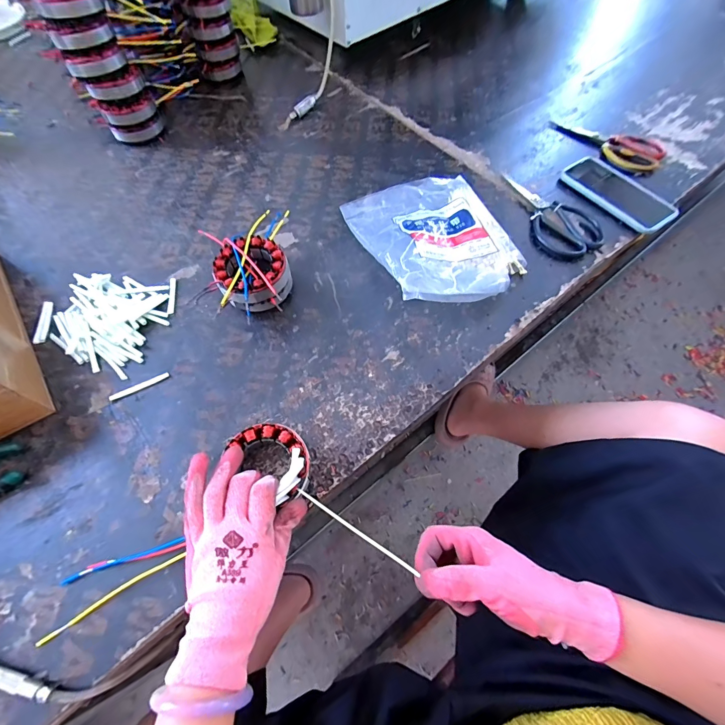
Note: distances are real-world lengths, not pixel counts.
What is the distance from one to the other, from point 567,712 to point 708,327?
1.224 meters

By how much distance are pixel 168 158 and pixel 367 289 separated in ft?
1.471

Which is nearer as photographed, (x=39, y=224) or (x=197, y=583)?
(x=197, y=583)

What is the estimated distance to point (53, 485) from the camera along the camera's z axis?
360 mm

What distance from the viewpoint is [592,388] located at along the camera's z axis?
0.986 meters

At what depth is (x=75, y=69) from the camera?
0.536 m

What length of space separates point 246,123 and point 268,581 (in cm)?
74.7

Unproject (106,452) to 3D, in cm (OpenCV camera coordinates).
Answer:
(-27.2, 9.6, 37.5)

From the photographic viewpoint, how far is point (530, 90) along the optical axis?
734 mm

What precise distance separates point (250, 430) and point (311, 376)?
9.7 centimetres

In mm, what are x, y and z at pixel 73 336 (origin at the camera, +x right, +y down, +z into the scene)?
(-354, -31, 431)

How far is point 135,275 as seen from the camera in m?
0.489

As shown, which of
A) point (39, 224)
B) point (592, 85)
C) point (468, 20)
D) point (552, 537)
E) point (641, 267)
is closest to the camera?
point (552, 537)

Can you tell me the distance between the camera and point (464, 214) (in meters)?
0.515

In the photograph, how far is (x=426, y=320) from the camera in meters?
0.456

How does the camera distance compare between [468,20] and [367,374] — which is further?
[468,20]

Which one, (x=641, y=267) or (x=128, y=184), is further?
(x=641, y=267)

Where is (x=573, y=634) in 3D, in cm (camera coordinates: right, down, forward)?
(16.1, 20.7, 26.9)

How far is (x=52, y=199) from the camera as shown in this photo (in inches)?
22.17

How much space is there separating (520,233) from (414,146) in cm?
25.6

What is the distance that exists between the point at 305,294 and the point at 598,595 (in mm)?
429

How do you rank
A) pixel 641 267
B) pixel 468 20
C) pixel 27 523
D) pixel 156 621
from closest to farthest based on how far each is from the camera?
pixel 156 621 < pixel 27 523 < pixel 468 20 < pixel 641 267

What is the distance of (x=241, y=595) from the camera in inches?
10.88
